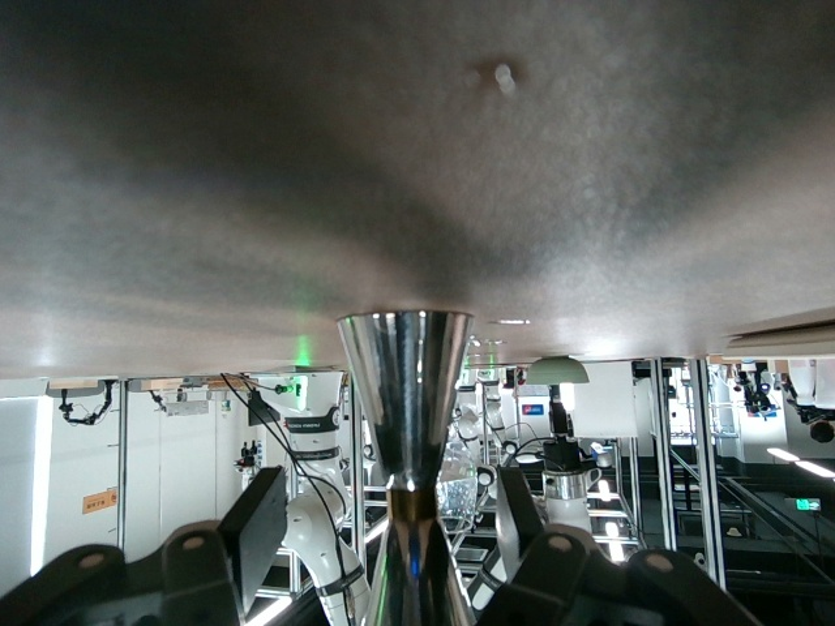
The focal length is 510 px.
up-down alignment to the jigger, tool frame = up: 0.055 m
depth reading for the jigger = 0.139 m
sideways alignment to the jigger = right: 0.006 m
